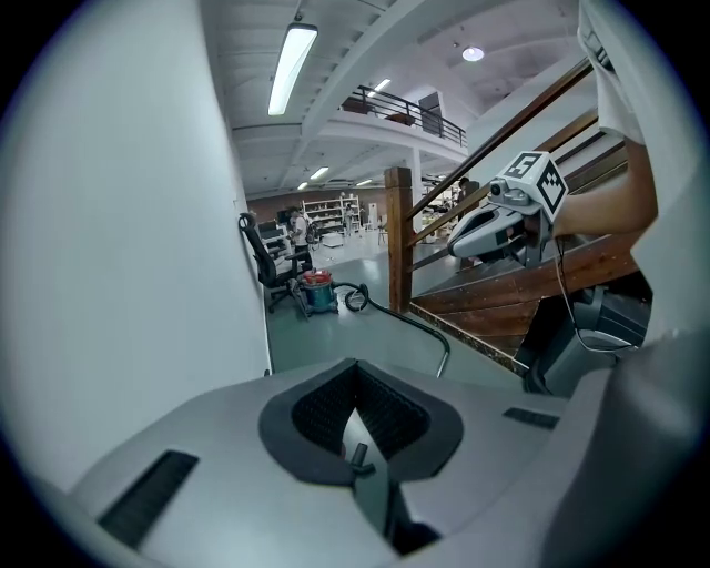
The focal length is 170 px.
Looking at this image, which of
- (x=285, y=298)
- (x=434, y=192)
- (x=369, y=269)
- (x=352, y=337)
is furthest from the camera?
(x=369, y=269)

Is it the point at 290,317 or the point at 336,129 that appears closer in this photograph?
the point at 290,317

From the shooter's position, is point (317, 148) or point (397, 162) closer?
point (317, 148)

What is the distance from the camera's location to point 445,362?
1.059 meters

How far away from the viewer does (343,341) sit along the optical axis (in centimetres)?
141.3

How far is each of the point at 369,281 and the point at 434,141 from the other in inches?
162.47

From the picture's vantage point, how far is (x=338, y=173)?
431.6 cm

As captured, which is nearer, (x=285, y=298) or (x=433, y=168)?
(x=285, y=298)

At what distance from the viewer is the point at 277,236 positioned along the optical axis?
4.934 m

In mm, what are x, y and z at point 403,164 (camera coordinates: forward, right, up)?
(4159, 1395, 3383)

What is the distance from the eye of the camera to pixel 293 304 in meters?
2.092

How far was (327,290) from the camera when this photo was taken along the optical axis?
5.827ft

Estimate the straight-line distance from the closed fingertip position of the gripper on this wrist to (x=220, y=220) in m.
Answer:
1.222

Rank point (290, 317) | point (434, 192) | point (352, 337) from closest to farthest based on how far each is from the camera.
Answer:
point (434, 192)
point (352, 337)
point (290, 317)

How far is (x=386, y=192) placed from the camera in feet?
4.075

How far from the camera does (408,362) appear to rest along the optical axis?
1125 millimetres

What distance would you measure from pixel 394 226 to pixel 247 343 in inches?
51.49

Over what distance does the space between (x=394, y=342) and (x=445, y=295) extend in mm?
570

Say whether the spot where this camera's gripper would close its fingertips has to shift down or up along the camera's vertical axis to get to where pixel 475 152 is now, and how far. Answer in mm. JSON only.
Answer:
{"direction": "up", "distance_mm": 733}

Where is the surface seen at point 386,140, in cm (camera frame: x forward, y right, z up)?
(288.1, 66.8, 299.0)

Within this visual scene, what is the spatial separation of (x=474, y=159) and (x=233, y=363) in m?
1.457

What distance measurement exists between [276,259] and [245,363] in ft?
5.416

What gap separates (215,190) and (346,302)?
1614 millimetres

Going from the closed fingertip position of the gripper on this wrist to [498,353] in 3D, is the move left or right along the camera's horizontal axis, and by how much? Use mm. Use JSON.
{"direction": "right", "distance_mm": 1011}

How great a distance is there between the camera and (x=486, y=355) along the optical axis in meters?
1.009

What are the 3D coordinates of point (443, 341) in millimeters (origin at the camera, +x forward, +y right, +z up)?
(1239, 724, -490)

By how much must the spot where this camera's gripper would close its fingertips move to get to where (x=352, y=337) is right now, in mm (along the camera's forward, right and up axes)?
(1331, -32, -447)
